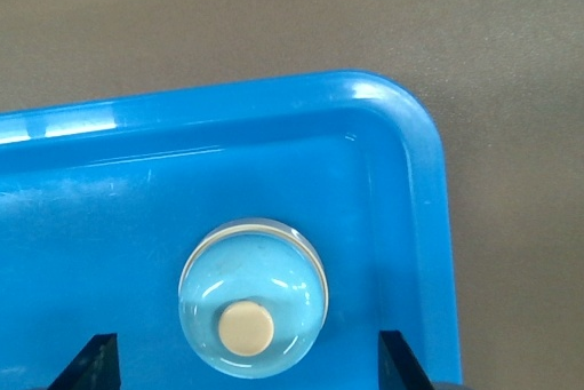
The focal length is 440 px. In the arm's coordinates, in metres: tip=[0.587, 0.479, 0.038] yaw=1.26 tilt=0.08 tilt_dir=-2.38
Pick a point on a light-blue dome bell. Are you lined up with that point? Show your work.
Light-blue dome bell: at (250, 292)
Spot straight below the gripper: (247, 340)
Gap right in the image ~ 0.002 m
Gap up in the image ~ 0.017 m
Image right, in the arm's axes = (cos(yaw), sin(yaw)) = (cos(1.26), sin(1.26)) = (0.306, 0.952)
Image up, in the arm's axes = (-sin(yaw), cos(yaw)) = (-0.952, 0.306)
Move = gap right * image right + gap up * image up = 0.002 * (0.306, 0.952) + 0.017 * (-0.952, 0.306) = (-0.016, 0.007) m
Goal = tip + move = (0.587, 0.479) + (-0.016, 0.007) = (0.571, 0.486) m
Distance to move = sqrt((-0.016)**2 + 0.007**2) = 0.017 m
Lined up (within 0.02 m)? 0.017 < 0.02, so yes
